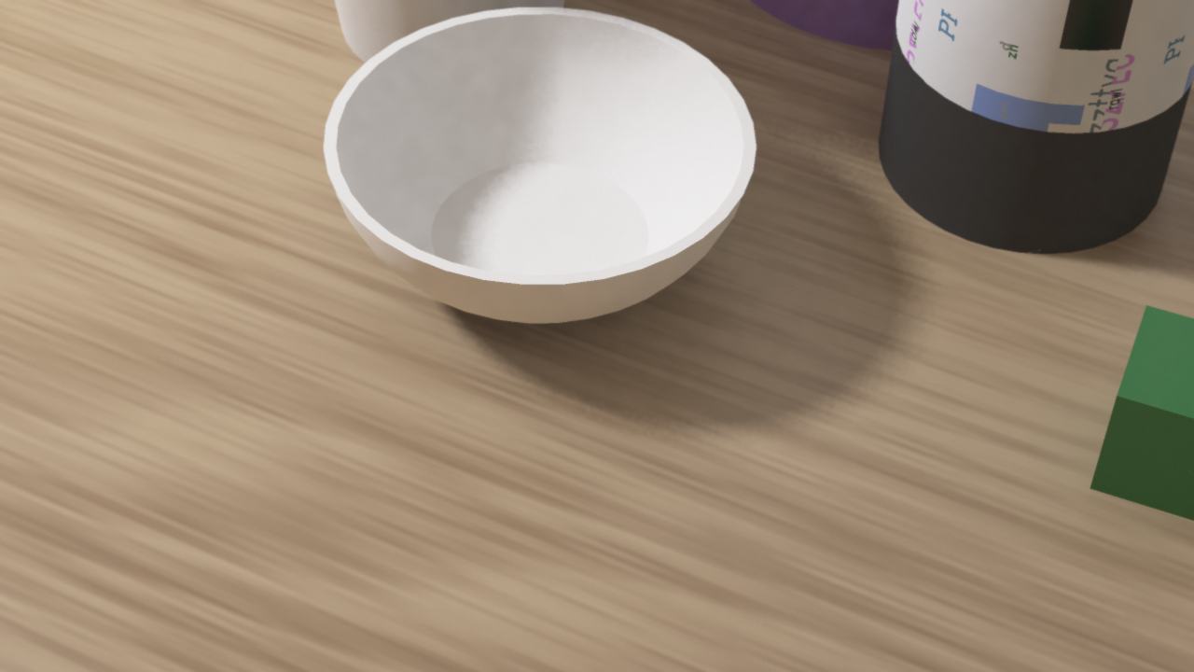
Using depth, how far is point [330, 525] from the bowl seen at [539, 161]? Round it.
13 cm
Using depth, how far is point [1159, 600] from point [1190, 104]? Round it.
18 cm
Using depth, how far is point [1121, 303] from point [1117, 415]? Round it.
7 cm
